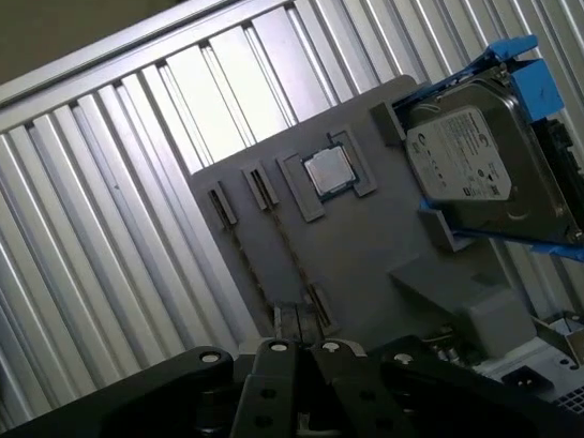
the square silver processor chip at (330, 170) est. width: 3.3 cm.
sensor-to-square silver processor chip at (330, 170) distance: 33.6 cm.
